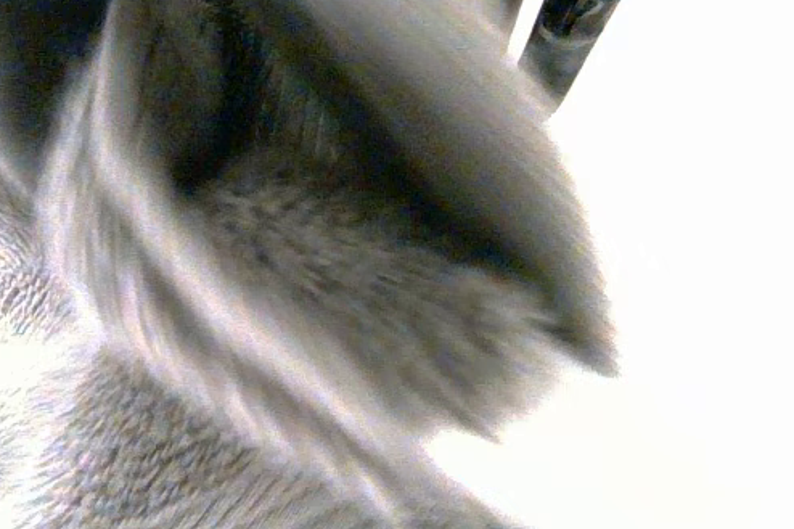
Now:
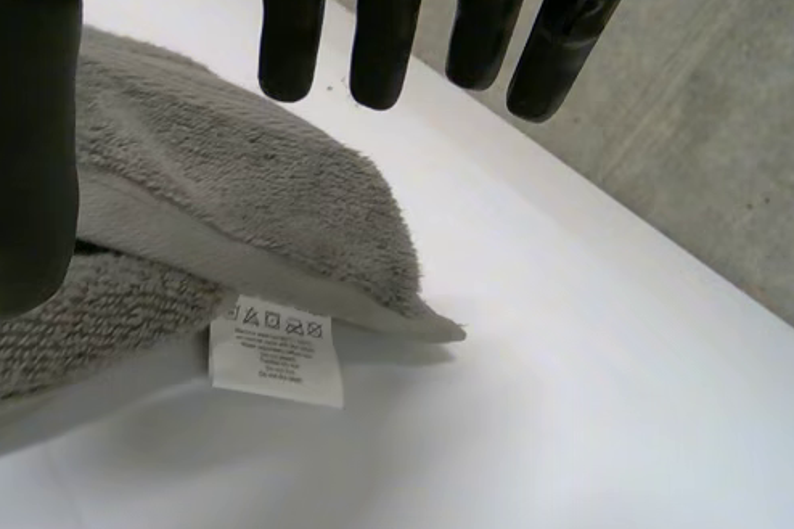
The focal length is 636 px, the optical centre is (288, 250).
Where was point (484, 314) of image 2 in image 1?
out of view
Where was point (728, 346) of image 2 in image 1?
out of view
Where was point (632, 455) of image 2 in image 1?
out of view
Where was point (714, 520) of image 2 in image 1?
out of view
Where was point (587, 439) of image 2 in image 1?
out of view
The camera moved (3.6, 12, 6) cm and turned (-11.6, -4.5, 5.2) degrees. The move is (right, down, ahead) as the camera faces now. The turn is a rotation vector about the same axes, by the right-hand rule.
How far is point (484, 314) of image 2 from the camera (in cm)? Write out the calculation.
Same point in image 1: out of view, so can't triangulate
Estimated depth ≈ 32.0 cm
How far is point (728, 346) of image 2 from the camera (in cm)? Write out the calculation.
Same point in image 1: out of view, so can't triangulate
Estimated depth ≈ 40.7 cm
